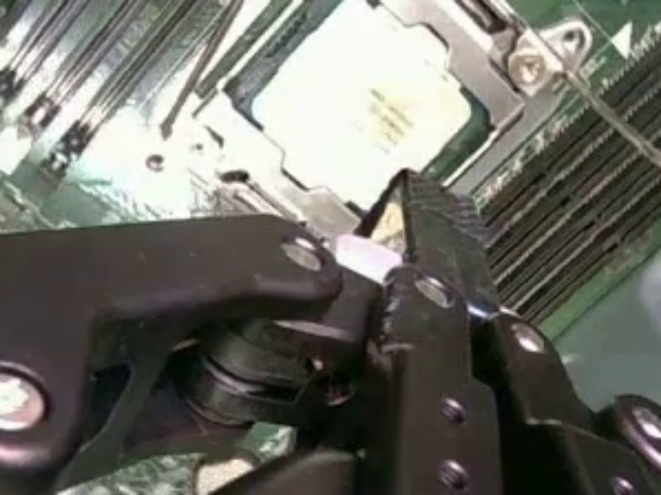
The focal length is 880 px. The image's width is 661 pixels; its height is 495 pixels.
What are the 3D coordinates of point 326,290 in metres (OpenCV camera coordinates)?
(0.000, 0.006, 0.117)

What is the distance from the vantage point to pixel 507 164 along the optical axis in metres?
0.231

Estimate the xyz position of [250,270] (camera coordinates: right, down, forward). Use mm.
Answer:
(-10, 3, 108)

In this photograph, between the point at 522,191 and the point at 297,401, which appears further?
the point at 522,191

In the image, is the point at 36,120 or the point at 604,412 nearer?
the point at 604,412

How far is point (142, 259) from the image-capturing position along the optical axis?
0.099 m

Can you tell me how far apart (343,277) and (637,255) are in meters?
0.144

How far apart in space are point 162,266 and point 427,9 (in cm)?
13.2

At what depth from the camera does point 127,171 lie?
23.1cm

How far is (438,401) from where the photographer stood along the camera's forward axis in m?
0.096

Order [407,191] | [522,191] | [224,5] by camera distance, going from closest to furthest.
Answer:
1. [407,191]
2. [224,5]
3. [522,191]

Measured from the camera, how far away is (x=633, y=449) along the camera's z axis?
0.114 m

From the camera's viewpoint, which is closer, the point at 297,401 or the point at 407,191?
the point at 297,401

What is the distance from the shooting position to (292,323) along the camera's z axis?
0.114 meters

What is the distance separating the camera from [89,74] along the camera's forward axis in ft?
0.714

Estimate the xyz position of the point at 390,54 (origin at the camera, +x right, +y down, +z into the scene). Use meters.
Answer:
(0.015, -0.047, 0.214)

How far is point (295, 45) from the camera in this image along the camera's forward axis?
21.3 cm

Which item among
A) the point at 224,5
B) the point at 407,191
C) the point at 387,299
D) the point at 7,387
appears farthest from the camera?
the point at 224,5

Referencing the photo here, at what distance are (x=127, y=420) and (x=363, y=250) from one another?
0.055m

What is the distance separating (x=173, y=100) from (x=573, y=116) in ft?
0.337

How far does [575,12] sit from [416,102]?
4.6 cm

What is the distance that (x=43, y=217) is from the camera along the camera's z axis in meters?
0.237
